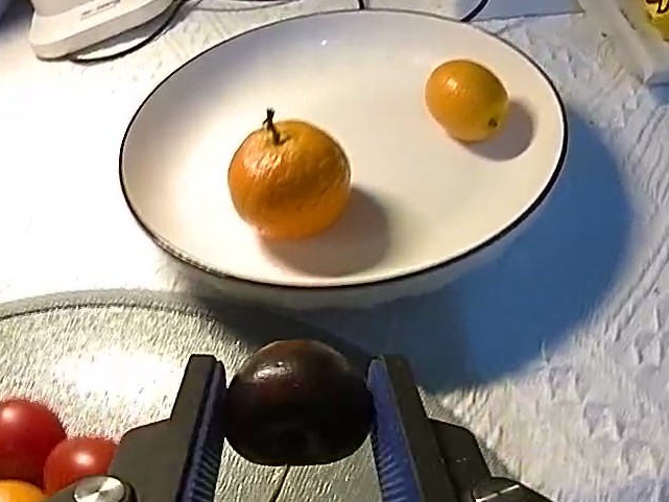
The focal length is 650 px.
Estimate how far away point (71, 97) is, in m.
0.349
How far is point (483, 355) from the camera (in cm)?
19.5
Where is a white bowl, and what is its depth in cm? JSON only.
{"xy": [434, 206], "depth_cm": 24.0}
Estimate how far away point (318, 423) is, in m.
0.110
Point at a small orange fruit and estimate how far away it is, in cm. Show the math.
Pixel: (289, 173)
Edges: (243, 141), (336, 220)
Apparent span = √((336 - 243)² + (220 - 141)²) = 122 px
True span ≈ 4.2 cm
Distance = focal length · true span / apparent span = 650 · 4.2 / 122 = 22.4 cm
